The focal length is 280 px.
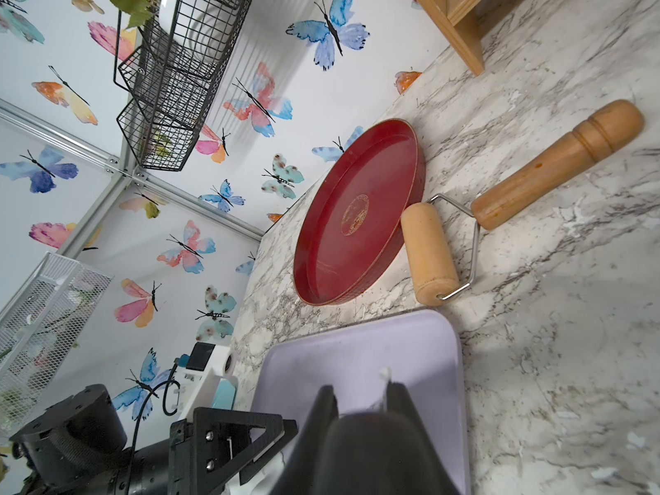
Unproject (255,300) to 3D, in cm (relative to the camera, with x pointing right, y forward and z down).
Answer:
(-18.6, 72.6, 12.5)

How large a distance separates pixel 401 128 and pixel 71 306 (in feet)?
2.08

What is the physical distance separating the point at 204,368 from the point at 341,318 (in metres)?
0.17

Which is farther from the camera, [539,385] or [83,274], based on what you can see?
[83,274]

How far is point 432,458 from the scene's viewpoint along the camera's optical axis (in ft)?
0.20

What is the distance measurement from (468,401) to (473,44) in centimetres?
37.5

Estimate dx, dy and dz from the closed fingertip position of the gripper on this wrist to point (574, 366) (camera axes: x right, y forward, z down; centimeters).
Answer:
(13.7, 5.8, 1.7)

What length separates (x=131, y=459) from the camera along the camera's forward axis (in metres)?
0.27

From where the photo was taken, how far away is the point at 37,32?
0.57 meters

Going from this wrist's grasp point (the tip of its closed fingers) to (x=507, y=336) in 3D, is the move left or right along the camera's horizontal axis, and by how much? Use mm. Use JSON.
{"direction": "right", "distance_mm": 121}

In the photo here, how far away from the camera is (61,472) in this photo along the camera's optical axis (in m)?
0.25

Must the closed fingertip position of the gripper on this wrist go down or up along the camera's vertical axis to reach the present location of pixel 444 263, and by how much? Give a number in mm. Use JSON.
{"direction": "up", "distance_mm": 37}

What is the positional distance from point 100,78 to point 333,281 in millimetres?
644

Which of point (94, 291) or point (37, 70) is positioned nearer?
point (94, 291)

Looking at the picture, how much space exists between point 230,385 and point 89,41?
0.68 meters

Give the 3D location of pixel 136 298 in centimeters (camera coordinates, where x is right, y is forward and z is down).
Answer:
(-48.4, 74.6, 11.9)

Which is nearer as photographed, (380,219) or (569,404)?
(569,404)

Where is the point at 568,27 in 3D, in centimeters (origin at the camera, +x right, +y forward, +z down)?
(23.4, 25.0, -20.2)

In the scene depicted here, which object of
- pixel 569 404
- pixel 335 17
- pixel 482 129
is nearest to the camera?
pixel 569 404

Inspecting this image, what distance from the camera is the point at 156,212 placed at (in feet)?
2.75

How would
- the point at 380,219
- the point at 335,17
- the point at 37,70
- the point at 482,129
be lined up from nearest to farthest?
the point at 482,129
the point at 380,219
the point at 335,17
the point at 37,70

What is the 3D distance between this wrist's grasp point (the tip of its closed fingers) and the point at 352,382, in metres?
0.23

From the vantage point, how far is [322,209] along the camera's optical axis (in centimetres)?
57.4

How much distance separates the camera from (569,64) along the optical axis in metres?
0.23

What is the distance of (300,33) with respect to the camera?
490 mm

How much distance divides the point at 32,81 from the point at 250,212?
1.688 ft

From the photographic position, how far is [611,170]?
0.574ft
